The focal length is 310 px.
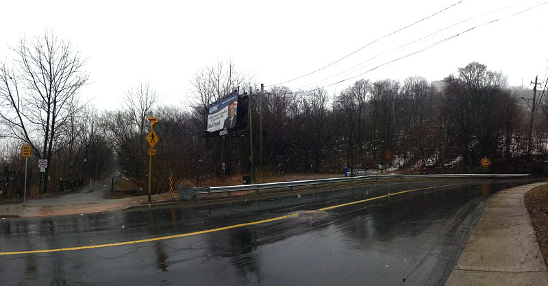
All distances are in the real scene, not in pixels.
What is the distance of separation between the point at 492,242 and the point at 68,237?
387 inches

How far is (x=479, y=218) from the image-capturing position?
10.0 metres

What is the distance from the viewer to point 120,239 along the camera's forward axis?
24.0 ft

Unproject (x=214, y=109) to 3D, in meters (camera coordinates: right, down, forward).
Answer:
(-5.19, -2.91, 26.98)

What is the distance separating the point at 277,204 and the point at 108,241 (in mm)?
7568

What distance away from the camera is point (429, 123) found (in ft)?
236

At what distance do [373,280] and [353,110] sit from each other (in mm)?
68905

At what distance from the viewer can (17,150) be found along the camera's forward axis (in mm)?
28797

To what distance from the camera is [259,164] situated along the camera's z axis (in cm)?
3017

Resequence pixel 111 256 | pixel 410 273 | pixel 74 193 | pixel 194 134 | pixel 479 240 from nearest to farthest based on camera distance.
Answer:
pixel 410 273 < pixel 111 256 < pixel 479 240 < pixel 74 193 < pixel 194 134

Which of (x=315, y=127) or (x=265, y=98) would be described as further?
(x=315, y=127)

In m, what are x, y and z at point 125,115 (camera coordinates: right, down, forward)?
(-20.71, -3.81, 43.34)

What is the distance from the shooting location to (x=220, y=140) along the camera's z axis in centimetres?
3631

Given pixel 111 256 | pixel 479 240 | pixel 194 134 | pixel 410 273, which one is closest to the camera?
pixel 410 273

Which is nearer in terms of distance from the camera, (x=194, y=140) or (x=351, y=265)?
(x=351, y=265)

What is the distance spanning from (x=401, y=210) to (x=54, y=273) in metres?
10.7

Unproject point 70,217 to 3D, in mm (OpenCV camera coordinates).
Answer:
(-7354, 2670, 11250)

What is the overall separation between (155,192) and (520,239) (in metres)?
18.6

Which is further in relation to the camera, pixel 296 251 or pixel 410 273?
pixel 296 251

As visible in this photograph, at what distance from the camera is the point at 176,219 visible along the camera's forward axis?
33.5ft

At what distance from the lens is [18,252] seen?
6305 millimetres

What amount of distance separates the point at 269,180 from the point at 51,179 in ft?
64.9

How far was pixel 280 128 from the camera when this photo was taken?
46.4 m
